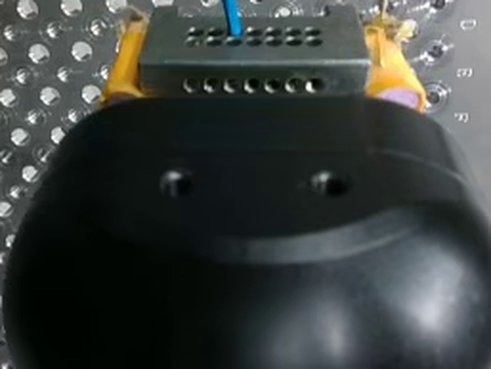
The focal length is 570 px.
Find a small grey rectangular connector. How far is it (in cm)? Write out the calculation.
Location: (297, 54)
Opposite edges: (144, 51), (365, 49)
Span in pixels = √((365 - 144)² + (51 - 49)²) = 221 px
Physical span ≈ 4.6 cm
Distance from the camera = focal length · physical span / span in pixels = 570 · 4.6 / 221 = 11.9 cm
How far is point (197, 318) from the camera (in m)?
0.07
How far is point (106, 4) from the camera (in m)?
0.25
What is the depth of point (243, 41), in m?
0.12
